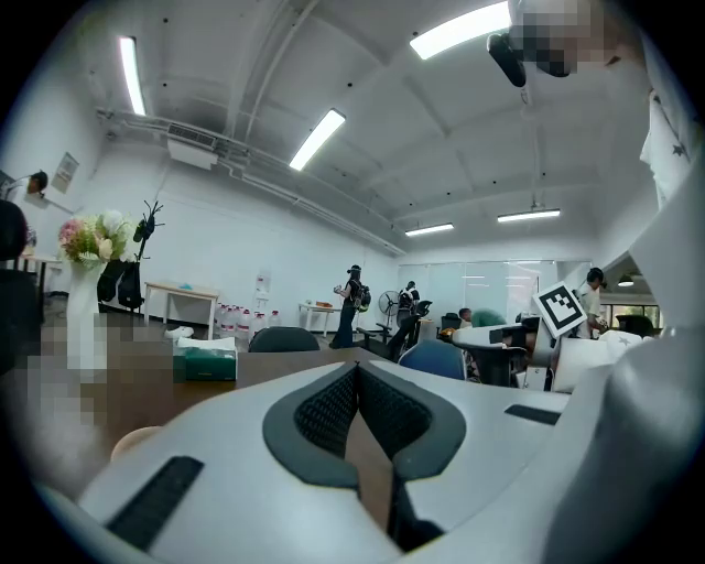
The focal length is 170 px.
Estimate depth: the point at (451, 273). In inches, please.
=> Looks like 161.3 inches.
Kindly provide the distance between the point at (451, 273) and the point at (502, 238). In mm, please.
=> Around 1635 millimetres.
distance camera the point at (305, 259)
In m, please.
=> I'd estimate 3.478 metres.
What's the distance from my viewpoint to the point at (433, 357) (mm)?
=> It's 933 millimetres away.
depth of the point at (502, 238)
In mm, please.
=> About 3266 millimetres.
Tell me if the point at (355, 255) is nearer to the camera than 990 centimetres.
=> Yes
